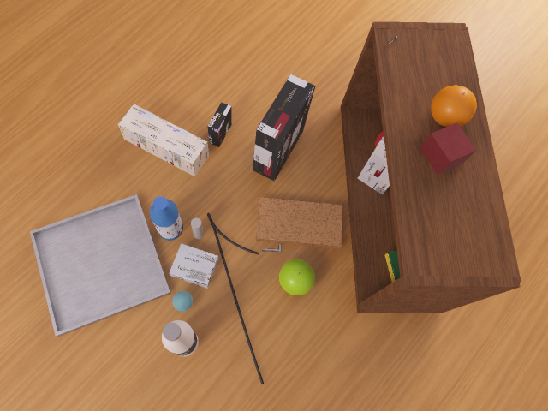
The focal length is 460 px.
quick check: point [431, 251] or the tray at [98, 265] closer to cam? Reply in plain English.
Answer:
Of point [431, 251] and the tray at [98, 265], the shallower in depth is point [431, 251].
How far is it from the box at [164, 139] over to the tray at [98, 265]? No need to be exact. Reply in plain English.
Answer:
Between the box at [164, 139] and the tray at [98, 265], the distance is 329 mm.
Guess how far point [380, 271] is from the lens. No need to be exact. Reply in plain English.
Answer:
Measured from the camera, point [380, 271] is 1075 mm away.
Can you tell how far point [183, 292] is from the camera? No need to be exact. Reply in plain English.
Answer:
Judging by eye, point [183, 292] is 999 mm from the camera.
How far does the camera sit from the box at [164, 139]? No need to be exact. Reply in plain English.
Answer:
In this image, the depth of the box at [164, 139] is roughly 1085 mm.
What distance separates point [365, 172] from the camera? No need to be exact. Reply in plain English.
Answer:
The distance between the lens and point [365, 172] is 1110 mm.
